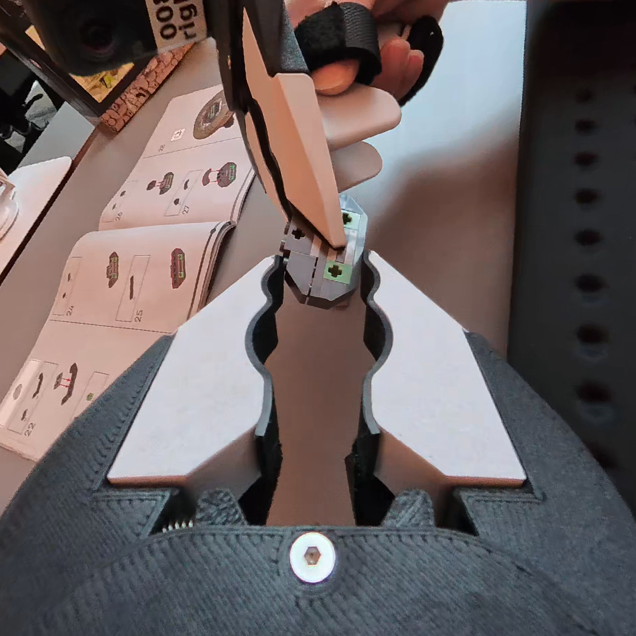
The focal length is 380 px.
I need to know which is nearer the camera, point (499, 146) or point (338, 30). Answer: Point (338, 30), I think.
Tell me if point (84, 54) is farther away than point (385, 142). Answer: no
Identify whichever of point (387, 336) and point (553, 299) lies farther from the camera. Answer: Point (553, 299) is the farther one.
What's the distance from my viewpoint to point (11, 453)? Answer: I'd estimate 29.1 cm.
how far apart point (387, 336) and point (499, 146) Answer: The distance is about 18.8 cm.
